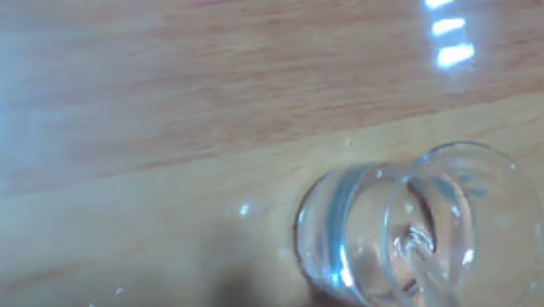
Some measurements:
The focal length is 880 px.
What is the depth value of point (x=98, y=32), in cm?
Roughly 36.2 centimetres.
What depth would a depth sensor at the camera report for point (x=41, y=158), in cm?
Roughly 35.2 centimetres.
what depth is point (x=173, y=183) at
Answer in cm.
Roughly 37.0 centimetres.
